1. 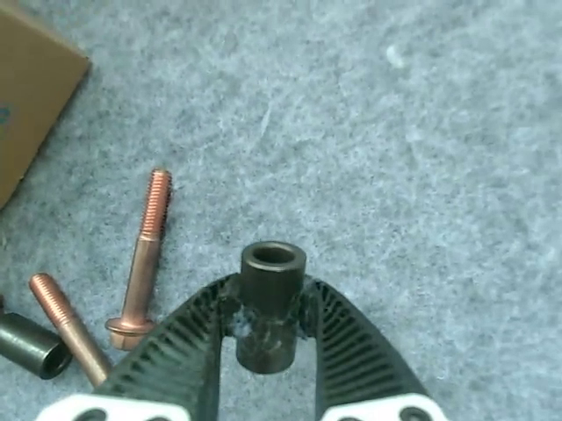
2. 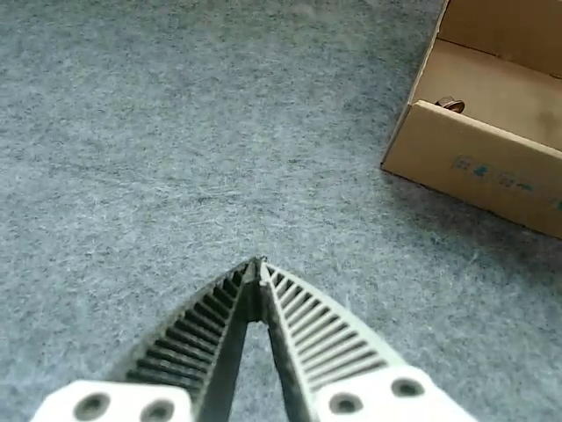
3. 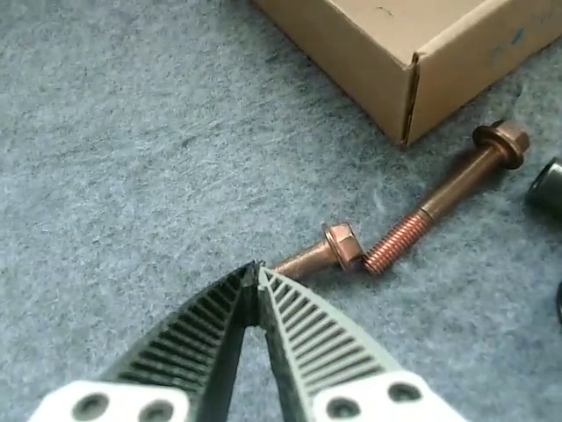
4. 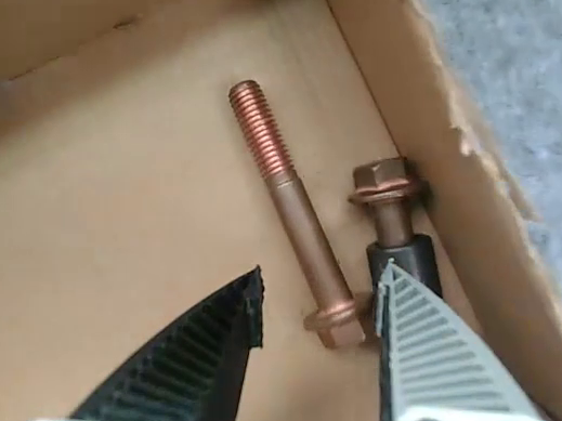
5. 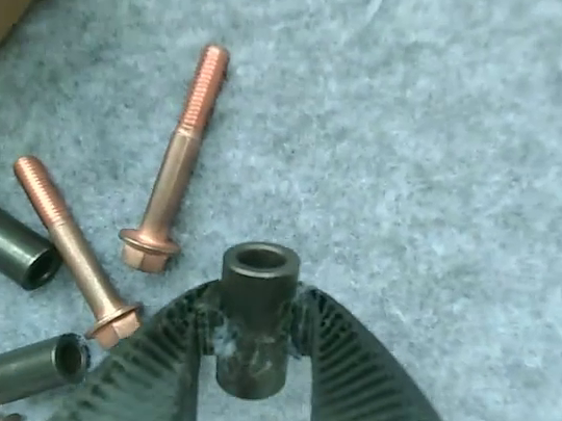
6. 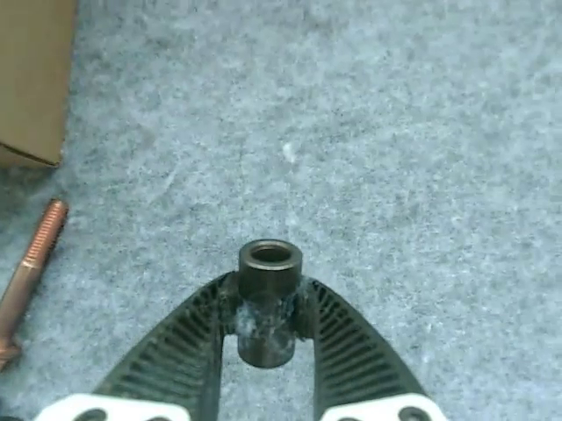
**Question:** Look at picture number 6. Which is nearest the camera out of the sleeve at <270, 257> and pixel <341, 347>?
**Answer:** Pixel <341, 347>.

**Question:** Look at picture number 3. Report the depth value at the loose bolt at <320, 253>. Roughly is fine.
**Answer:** Depth: 15 cm.

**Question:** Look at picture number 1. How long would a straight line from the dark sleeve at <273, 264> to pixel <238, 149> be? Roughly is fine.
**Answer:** That's roughly 7 cm.

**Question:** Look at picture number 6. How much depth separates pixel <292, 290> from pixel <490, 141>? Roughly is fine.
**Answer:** The gap is 7 cm.

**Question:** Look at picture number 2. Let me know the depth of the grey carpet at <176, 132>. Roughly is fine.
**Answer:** 24 cm from the camera.

